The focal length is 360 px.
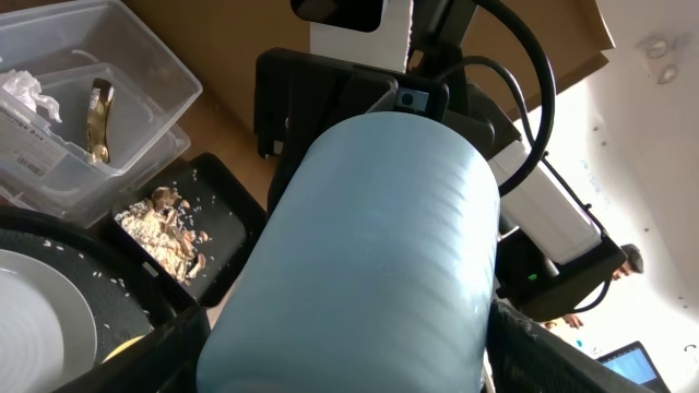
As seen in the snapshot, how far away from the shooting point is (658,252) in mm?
2723

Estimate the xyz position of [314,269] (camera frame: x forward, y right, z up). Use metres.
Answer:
(0.073, -0.007, -0.015)

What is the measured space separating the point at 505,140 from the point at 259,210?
1.715ft

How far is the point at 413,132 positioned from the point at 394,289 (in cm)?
5.0

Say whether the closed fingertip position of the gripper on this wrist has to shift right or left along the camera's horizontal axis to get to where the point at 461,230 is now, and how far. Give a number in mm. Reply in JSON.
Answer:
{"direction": "right", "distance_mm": 29}

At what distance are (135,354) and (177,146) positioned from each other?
0.648 meters

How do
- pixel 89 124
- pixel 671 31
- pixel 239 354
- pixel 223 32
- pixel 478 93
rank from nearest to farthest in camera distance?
pixel 239 354 < pixel 478 93 < pixel 89 124 < pixel 223 32 < pixel 671 31

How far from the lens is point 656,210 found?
260.8 cm

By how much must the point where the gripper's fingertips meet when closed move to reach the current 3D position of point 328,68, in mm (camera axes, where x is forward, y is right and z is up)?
(64, -9, 92)

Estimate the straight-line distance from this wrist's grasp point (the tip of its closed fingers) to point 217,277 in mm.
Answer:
511

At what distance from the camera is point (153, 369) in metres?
0.069

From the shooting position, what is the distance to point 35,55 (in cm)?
48.6

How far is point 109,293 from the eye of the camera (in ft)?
1.340

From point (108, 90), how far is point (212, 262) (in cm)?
31.1

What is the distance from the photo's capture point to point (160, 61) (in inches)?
23.37

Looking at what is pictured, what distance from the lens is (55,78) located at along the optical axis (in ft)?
1.663

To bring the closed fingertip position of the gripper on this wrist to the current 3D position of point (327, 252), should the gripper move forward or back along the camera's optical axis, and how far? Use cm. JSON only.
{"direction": "back", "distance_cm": 2.0}

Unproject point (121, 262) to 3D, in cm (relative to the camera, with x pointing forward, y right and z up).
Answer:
(42.8, -27.8, -7.9)

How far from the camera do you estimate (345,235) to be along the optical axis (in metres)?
0.078

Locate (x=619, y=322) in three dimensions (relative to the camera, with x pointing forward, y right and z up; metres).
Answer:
(2.967, 2.279, -1.062)

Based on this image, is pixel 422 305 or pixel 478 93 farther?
pixel 478 93

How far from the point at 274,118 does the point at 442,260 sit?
15.1 cm

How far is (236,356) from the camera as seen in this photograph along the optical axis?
0.211 ft

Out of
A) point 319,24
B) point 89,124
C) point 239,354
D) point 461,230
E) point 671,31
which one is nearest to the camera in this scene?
point 239,354

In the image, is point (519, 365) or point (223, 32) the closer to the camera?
point (519, 365)

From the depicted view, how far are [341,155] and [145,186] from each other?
1.670ft

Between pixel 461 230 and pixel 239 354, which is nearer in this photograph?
pixel 239 354
